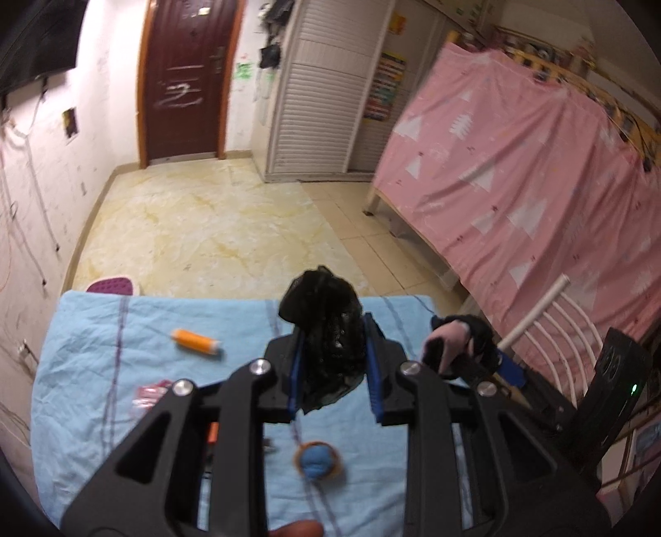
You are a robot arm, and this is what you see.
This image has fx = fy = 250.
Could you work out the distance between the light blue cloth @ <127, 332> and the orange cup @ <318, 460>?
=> Approximately 253 millimeters.
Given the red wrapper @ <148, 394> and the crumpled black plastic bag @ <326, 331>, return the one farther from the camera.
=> The red wrapper.
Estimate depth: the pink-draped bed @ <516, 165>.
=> Approximately 1021 millimeters.
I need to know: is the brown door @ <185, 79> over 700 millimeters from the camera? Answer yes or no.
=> Yes.
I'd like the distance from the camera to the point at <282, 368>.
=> Approximately 79 millimeters.
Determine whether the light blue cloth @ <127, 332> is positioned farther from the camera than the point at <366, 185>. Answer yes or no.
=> No.
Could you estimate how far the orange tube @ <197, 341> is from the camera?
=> Approximately 236 millimeters.
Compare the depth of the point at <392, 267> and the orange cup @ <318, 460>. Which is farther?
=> The point at <392, 267>.
